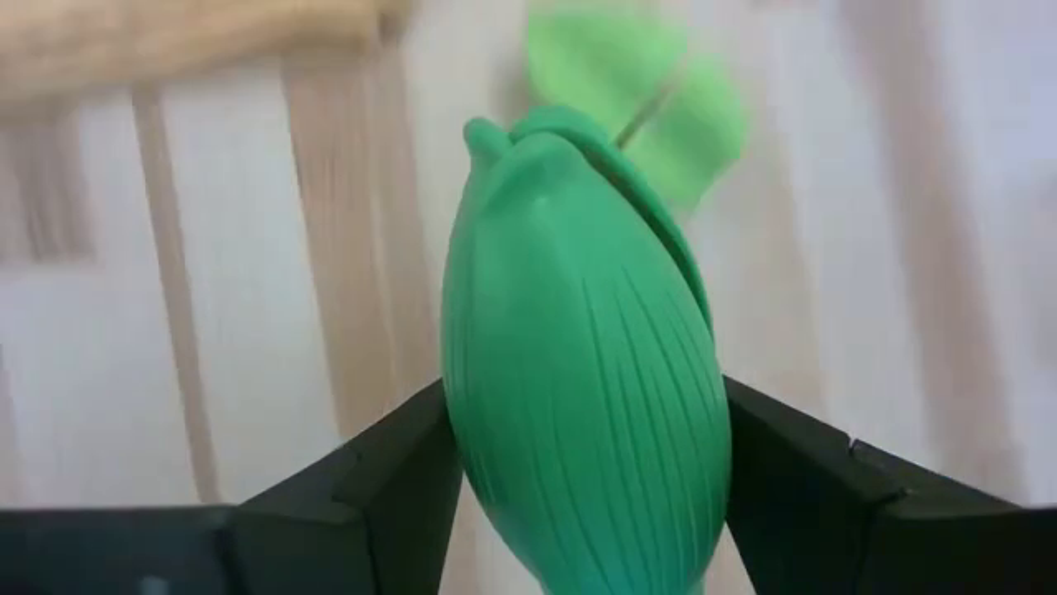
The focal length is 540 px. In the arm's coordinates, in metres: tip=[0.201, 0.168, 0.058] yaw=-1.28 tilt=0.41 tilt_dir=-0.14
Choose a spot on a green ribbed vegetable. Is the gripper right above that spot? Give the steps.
Green ribbed vegetable: at (577, 364)
Spot straight below the gripper: (582, 393)
Error right in the image: about -0.012 m
Error up in the image: about 0.010 m
Image right, in the arm's axes = (cos(yaw), sin(yaw)) = (cos(-1.28), sin(-1.28)) = (0.287, -0.958)
Image up, in the arm's axes = (-sin(yaw), cos(yaw)) = (0.958, 0.287)
Move = error right * image right + error up * image up = -0.012 * (0.287, -0.958) + 0.010 * (0.958, 0.287) = (0.006, 0.014) m
New position = tip + move = (0.201, 0.168) + (0.006, 0.014) = (0.207, 0.182) m
Length of the move = sqrt(0.006^2 + 0.014^2) = 0.015 m
Lined up (within 0.02 m)? 0.015 < 0.02, so yes
